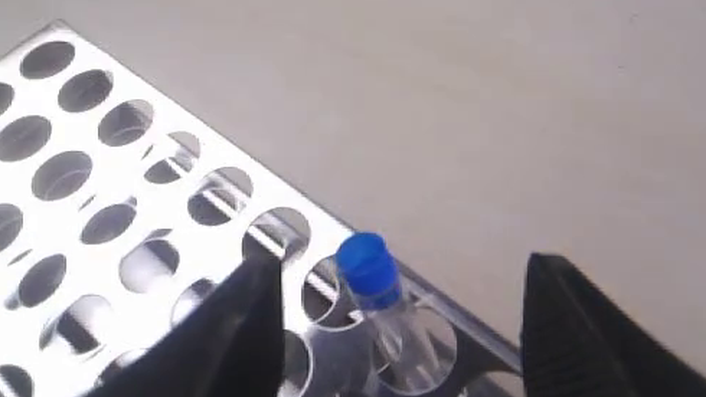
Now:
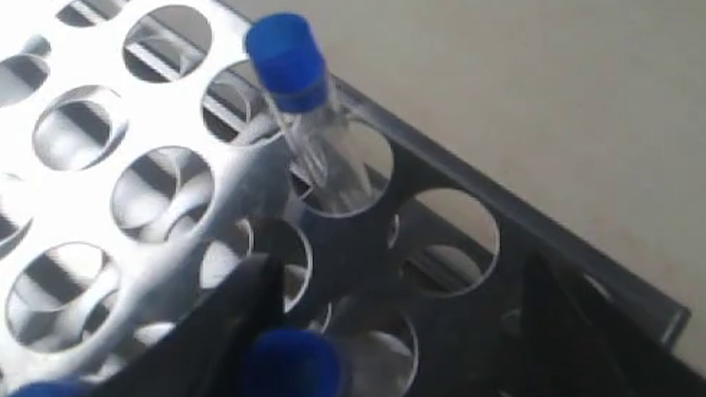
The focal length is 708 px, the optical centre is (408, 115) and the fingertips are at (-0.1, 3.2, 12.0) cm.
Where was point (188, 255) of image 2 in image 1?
out of view
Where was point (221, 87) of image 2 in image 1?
[320, 266]
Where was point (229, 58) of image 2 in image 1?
[325, 252]
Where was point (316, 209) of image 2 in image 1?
[391, 386]
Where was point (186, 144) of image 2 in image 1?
[288, 327]
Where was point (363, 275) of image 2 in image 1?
out of view
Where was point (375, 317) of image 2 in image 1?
out of view
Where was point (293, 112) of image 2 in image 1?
[370, 309]
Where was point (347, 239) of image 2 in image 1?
out of view
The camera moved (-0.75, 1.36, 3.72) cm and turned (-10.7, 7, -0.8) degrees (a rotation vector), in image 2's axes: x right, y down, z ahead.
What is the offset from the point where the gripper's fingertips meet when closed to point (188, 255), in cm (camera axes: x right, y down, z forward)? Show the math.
In image 1: out of view, so can't triangulate
Depth ~ 13.8 cm
Right of the camera = (x - centre x) * depth / focal length = (188 - 408) * 13.8 / 708 = -4.3 cm
Down from the camera = (y - centre y) * depth / focal length = (255 - 115) * 13.8 / 708 = 2.7 cm
Offset = (right, down, depth) - fingertips = (-4.3, 2.7, 13.8) - (-0.1, 3.2, 12.0) = (-4.2, -0.5, 1.8) cm
Is that point where the fingertips would close? no
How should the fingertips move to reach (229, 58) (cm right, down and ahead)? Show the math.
In image 1: (325, 252)
Lens distortion: small
With the camera's turn undone = (325, 252) rotated by (10.7, -7, 0.8) degrees = (237, 118)
Disparity in y = 118 - 58 = 60 px
Pixels from centre = 118 - 115 = 3 px
Depth = (focal length * move down - pixels from centre * move ahead) / disparity = (708 * 1.36 - 3 * 3.72) / 60 = (962.88 - 11.16) / 60 = 951.72 / 60 = 15.9 cm
Right of the camera = (x - centre x) * depth / focal length = (229 - 408) * 15.9 / 708 = -4.0 cm
Down from the camera = (y - centre y) * depth / focal length = (58 - 115) * 15.9 / 708 = -1.3 cm
Offset = (right, down, depth) - fingertips = (-4.0, -1.3, 15.9) - (-0.1, 3.2, 12.0) = (-3.9, -4.5, 3.9) cm
Is that point where the fingertips would close? no
